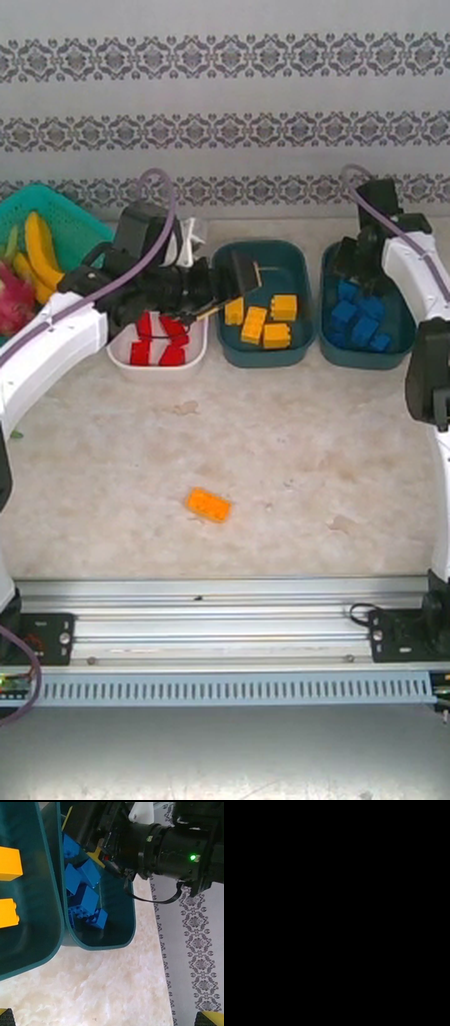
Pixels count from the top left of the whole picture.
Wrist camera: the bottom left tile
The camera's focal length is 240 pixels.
Relative to the gripper, the blue-brick tub at (118, 941) is on the right.
Moving straight along its axis, the tool tip reaches the level of the blue-brick tub at (118, 941) after 28.9 cm.
